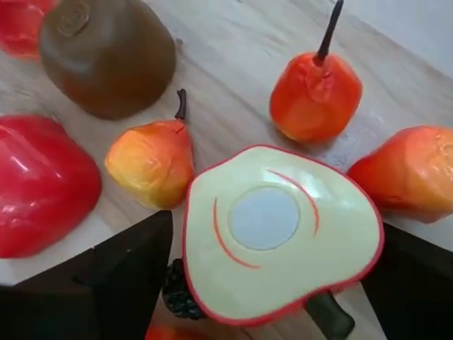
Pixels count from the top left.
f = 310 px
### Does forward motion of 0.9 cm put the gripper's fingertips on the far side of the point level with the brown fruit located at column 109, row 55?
No.

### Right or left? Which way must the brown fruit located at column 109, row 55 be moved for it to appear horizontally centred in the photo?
Right.

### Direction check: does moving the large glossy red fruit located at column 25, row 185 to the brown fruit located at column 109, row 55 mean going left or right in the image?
Right.

